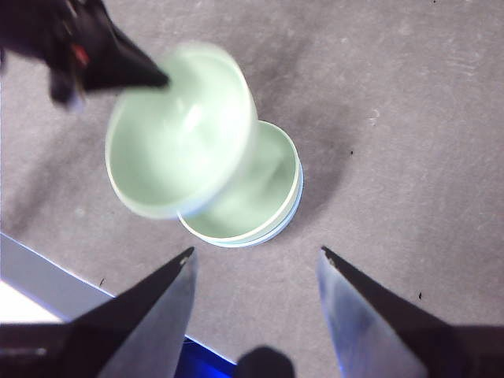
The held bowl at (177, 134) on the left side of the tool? Yes.
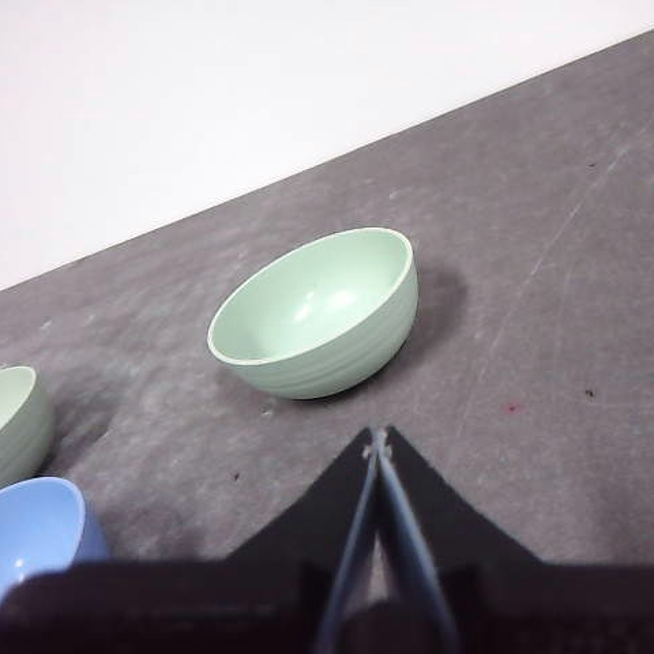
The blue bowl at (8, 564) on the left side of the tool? Yes.
